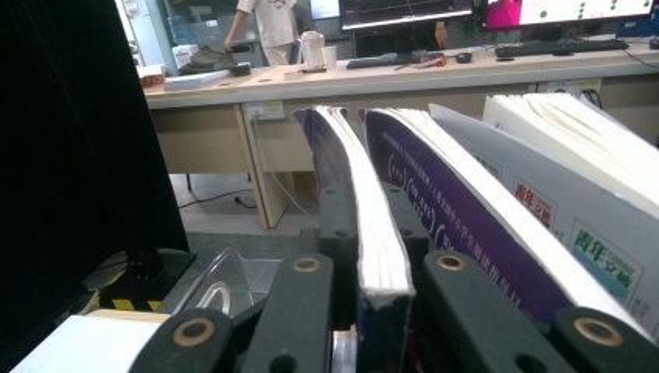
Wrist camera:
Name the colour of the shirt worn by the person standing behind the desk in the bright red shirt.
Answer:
The shirt is white, not red
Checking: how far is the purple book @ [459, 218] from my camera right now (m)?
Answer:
0.1
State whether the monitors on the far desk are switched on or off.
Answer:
Switched on
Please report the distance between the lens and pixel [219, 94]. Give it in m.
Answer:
1.5
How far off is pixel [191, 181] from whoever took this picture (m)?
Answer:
2.5
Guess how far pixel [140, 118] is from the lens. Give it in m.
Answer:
1.2
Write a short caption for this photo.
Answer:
Robot gripper around a book in an office
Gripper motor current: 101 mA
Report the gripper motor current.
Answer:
101 mA
